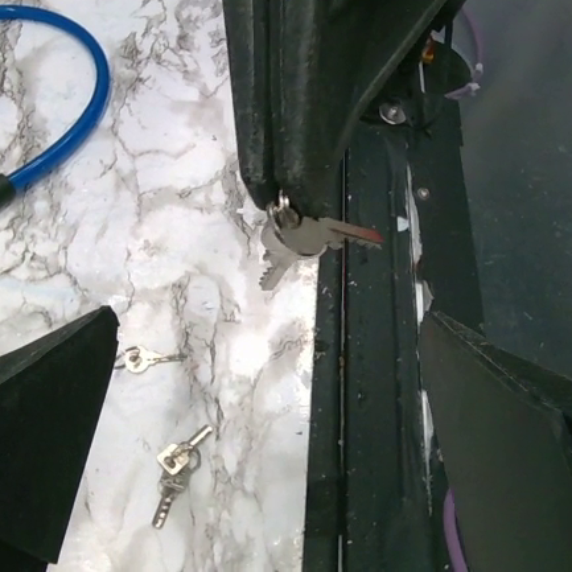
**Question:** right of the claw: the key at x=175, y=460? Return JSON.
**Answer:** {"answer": false}

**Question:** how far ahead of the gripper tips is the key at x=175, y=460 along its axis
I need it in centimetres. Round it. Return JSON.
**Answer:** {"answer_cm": 4}

